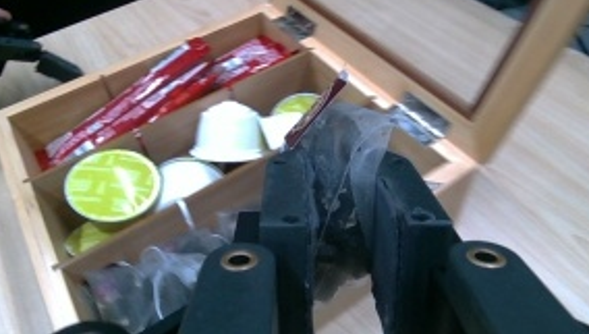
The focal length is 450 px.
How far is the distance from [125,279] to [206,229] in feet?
0.161

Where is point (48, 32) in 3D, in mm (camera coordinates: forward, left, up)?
(1384, 764, 419)

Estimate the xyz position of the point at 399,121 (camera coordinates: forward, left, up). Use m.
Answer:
(0.283, -0.066, 0.029)

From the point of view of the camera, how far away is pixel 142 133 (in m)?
0.294

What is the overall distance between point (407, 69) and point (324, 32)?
0.252 feet

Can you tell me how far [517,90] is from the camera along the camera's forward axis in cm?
23.5

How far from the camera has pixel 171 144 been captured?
0.309 meters

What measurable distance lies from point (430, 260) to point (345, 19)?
11.18 inches

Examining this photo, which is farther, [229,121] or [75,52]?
[75,52]

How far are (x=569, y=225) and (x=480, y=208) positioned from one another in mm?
59

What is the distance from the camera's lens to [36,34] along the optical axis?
4.471 feet

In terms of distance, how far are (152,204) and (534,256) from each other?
0.246 m

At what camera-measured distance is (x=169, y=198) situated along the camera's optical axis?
273 millimetres

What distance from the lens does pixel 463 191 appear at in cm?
26.9

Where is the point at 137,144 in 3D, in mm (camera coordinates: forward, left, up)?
(295, 102, 15)

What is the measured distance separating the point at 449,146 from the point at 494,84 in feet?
0.142

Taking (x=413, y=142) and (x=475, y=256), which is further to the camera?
(x=413, y=142)

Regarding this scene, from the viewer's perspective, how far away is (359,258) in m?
0.094

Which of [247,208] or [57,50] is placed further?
[57,50]

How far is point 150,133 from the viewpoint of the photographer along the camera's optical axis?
0.972ft

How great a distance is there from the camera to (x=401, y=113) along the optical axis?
286 mm

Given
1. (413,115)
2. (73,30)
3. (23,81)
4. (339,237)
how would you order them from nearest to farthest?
(339,237) → (413,115) → (23,81) → (73,30)

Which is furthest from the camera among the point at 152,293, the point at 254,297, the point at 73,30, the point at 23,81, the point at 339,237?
the point at 73,30
